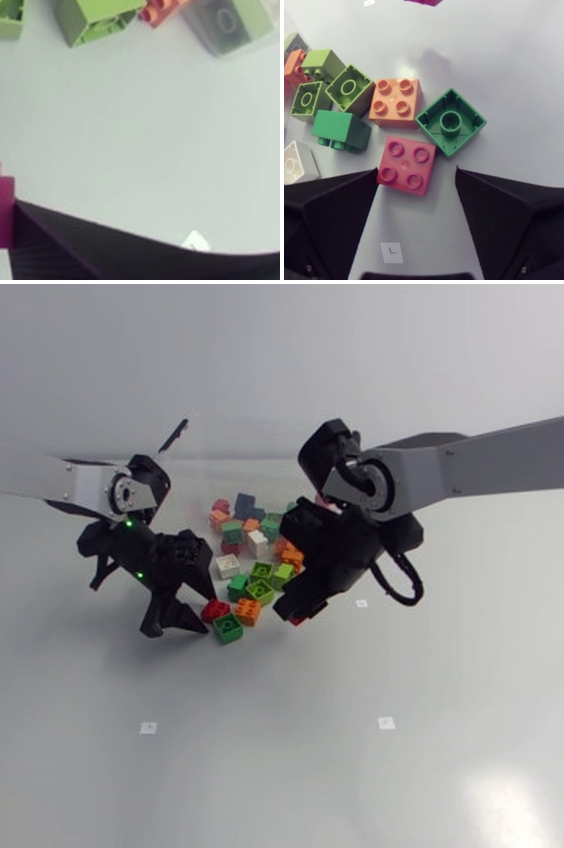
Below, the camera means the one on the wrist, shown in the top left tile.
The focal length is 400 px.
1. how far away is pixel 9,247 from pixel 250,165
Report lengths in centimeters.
16.1 centimeters
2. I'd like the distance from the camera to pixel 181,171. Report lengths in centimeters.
20.4 centimeters
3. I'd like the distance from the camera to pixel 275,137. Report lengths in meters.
0.234 meters
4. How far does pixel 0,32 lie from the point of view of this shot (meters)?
0.168 meters
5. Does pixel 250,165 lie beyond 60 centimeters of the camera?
nope
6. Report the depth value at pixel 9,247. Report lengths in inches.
3.7 inches
